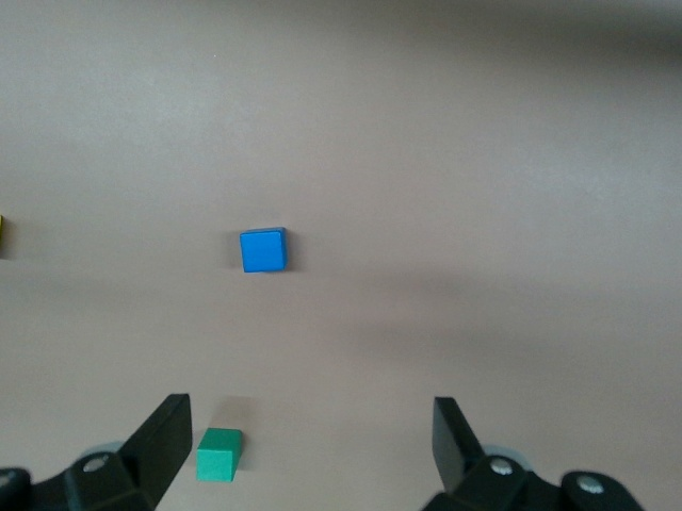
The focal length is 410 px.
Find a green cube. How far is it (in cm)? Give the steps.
Location: (218, 452)
Edge pixels: (197, 454), (240, 456)
Size in the image = √((240 - 197)² + (456 - 454)²) = 43 px
Actual size ≈ 5.8 cm
Depth = focal length · actual size / size in the image = 410 · 5.8 / 43 = 55.3 cm
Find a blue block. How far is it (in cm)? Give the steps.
Location: (263, 245)
Edge pixels: (242, 252), (285, 248)
Size in the image = √((285 - 242)² + (252 - 248)²) = 43 px
Actual size ≈ 5.3 cm
Depth = focal length · actual size / size in the image = 410 · 5.3 / 43 = 50.5 cm
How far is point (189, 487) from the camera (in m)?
0.614
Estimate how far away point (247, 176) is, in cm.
53.3
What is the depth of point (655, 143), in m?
0.545
